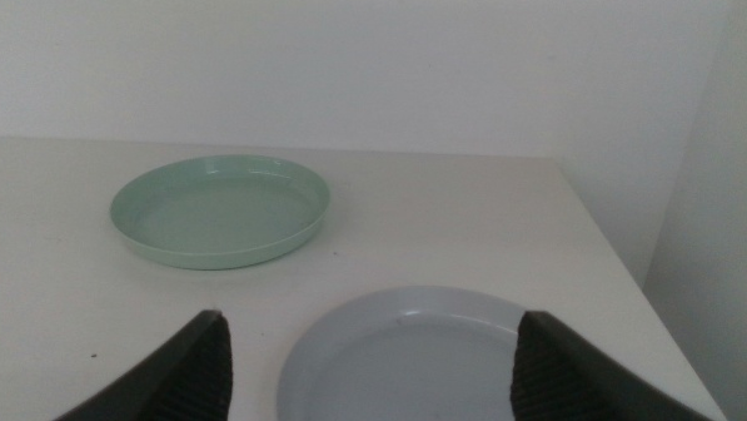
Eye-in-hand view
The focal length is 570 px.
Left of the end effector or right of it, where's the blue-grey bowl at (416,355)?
right
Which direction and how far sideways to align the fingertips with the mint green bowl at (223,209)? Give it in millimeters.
121 millimeters left
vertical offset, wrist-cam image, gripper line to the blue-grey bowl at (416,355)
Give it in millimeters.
143 millimeters down
